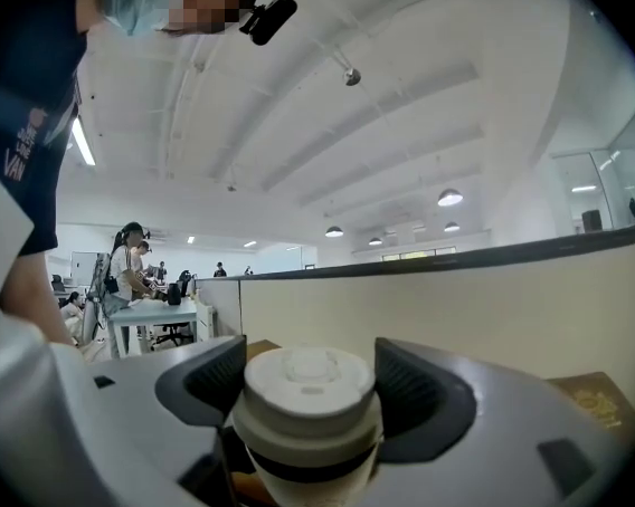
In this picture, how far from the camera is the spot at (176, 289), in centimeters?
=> The spot at (176, 289) sits about 130.3 cm away.
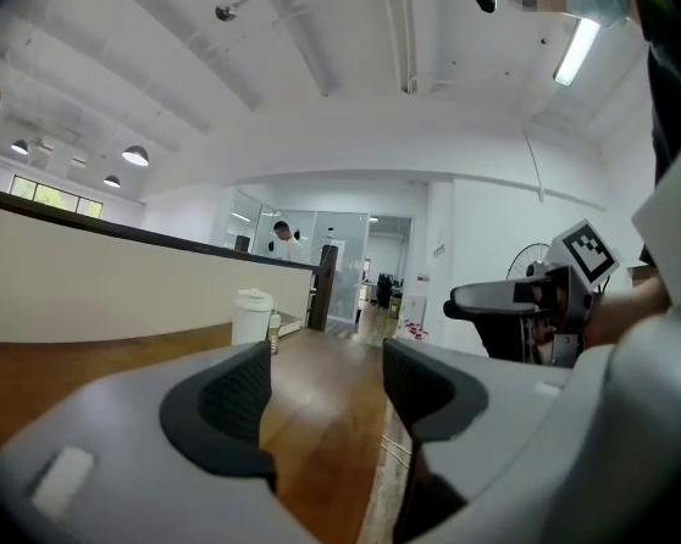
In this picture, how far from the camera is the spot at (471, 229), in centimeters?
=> The spot at (471, 229) sits about 157.5 cm away.
